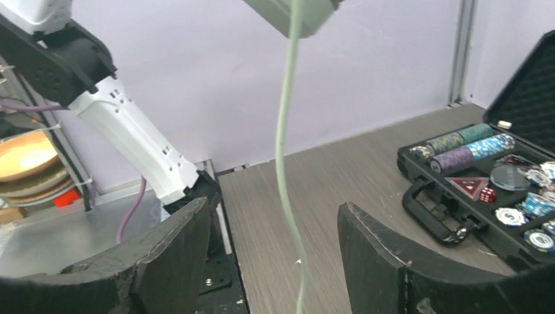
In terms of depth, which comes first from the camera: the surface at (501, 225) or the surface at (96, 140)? surface at (501, 225)
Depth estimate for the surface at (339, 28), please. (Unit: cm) 80.2
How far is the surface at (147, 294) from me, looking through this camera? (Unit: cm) 7.8
